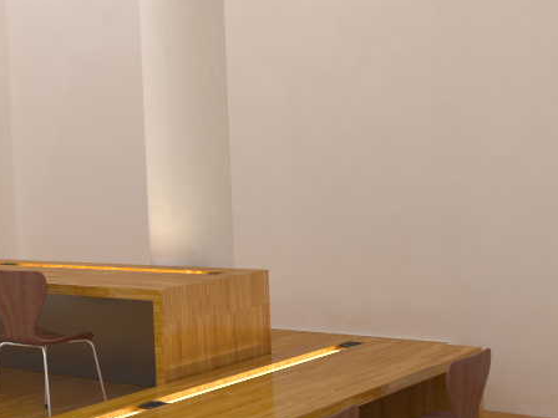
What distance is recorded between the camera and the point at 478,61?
6341 mm

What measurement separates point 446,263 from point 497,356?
597 millimetres

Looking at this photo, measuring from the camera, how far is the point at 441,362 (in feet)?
15.6

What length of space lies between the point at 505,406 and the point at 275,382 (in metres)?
2.39

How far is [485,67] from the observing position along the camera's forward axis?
6321 mm

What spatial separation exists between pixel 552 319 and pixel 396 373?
1.96 m

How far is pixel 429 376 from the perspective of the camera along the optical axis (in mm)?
4659

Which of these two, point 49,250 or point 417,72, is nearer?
point 417,72

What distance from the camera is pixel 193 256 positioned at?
17.8 feet

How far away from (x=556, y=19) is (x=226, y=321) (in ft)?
8.57

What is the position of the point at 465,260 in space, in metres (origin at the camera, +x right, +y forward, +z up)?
(1.06, 6.47, -0.30)

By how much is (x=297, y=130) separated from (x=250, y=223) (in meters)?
0.71

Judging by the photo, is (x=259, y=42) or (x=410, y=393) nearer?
(x=410, y=393)

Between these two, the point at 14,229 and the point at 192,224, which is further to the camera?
the point at 14,229

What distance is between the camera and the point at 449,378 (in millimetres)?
4272

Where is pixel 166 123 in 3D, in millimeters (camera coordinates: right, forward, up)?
(-553, 5394, 419)

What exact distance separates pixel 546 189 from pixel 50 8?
403 cm

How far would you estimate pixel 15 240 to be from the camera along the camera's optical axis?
8.58m

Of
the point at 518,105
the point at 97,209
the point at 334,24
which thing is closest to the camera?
the point at 518,105

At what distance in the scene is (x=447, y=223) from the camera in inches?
256

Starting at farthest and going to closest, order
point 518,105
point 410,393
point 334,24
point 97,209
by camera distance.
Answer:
point 97,209, point 334,24, point 518,105, point 410,393

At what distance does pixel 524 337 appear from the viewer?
6.30 metres

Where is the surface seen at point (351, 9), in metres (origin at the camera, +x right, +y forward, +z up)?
(0.44, 6.77, 1.22)
